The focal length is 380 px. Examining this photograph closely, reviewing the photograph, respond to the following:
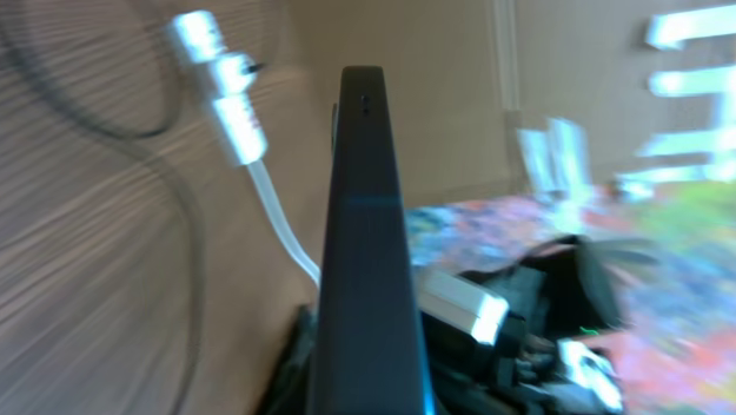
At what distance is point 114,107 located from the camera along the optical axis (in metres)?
0.38

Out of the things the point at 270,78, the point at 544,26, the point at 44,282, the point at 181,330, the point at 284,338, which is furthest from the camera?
the point at 544,26

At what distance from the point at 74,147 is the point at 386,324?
0.39 meters

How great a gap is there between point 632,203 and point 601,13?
0.47 meters

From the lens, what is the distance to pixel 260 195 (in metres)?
0.63

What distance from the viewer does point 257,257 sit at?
1.936 ft

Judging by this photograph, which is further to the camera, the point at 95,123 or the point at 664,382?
the point at 664,382

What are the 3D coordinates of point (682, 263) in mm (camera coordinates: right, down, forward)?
(840, 150, 1014)

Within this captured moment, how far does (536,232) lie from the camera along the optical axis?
1.03m

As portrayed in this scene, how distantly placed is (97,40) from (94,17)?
2.4 cm

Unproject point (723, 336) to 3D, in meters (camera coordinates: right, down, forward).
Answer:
(1.046, 0.380, 1.117)

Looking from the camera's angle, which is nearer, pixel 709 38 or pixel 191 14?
pixel 191 14

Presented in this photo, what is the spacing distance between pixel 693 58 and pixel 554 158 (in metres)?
0.31

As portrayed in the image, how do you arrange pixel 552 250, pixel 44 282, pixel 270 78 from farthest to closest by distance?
pixel 270 78 → pixel 44 282 → pixel 552 250

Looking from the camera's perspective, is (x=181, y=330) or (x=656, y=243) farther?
(x=656, y=243)

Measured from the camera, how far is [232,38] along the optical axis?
1.995 feet

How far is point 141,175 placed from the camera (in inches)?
15.84

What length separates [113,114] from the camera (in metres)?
0.38

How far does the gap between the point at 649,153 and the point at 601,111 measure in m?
0.16

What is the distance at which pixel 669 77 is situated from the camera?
78.3 centimetres

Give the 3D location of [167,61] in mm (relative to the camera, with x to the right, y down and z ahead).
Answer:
(-244, -177, 462)

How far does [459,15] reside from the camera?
78.0 centimetres

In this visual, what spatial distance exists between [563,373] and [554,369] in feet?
0.06
